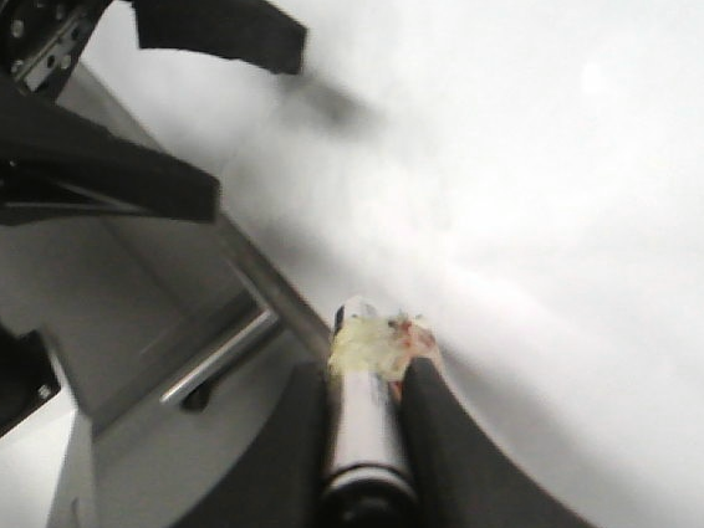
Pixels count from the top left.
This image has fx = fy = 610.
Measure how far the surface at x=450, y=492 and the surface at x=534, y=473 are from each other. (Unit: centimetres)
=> 17.7 cm
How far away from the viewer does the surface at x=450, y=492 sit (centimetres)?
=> 7.3 cm
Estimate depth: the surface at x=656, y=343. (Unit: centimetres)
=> 19.0 cm
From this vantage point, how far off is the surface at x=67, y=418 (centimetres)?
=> 49.8 cm
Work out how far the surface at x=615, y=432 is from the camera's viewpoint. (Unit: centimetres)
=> 20.4 cm
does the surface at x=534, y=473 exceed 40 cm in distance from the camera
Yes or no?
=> no
